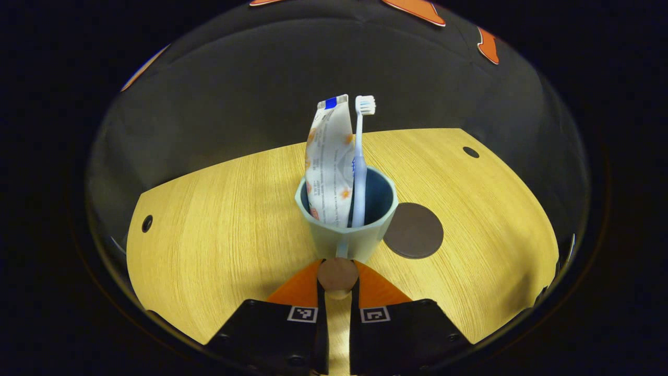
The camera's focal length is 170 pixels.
Please determine how far apart point (288, 220) and point (394, 232) are. I need it in mm. No need to be exact. Just the number. Answer: 185
closer to camera: the cup or point (404, 201)? Answer: cup
